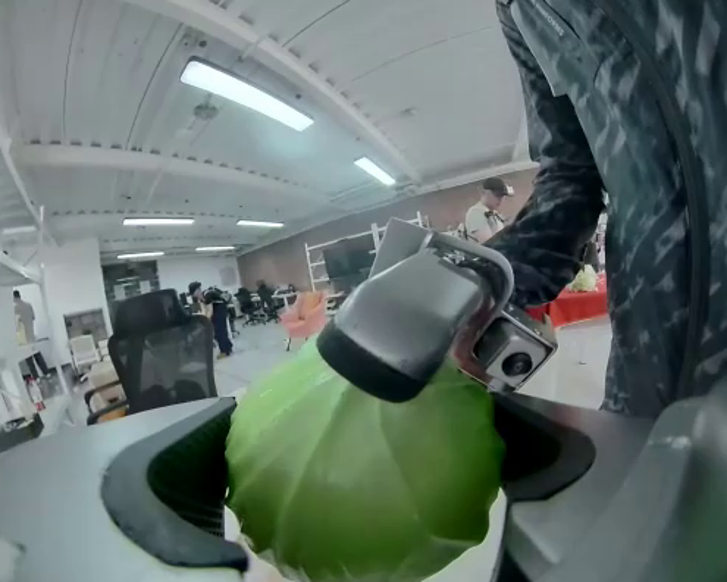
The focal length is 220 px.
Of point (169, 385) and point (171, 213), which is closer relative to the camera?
point (169, 385)

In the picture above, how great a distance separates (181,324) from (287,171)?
3.37m

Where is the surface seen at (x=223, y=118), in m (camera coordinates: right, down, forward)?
(-1.504, -1.857, 1.751)

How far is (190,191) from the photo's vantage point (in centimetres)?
303.1

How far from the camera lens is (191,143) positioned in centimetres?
194.5

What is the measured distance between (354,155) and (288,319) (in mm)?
2903

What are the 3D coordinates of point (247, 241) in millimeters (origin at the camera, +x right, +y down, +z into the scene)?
(-3058, -1284, 5329)

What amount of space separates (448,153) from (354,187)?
2.08m

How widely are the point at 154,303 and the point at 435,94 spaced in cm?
318.4

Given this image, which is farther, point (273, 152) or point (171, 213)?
point (171, 213)

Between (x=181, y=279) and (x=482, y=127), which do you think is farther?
(x=181, y=279)

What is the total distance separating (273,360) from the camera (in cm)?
312.2

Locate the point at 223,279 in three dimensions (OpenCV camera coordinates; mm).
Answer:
(-3640, -263, 5189)

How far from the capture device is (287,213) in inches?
205.40

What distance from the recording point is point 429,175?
4423mm

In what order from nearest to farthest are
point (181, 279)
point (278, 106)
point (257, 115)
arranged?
point (278, 106) < point (257, 115) < point (181, 279)

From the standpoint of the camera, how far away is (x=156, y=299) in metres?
0.78

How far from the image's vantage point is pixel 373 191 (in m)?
4.59

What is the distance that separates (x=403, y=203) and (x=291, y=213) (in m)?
2.77

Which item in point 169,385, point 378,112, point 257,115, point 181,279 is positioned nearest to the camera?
point 169,385

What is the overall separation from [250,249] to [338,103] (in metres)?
4.98

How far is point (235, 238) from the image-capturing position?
5.20 metres

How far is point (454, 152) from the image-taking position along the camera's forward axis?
3.45 m
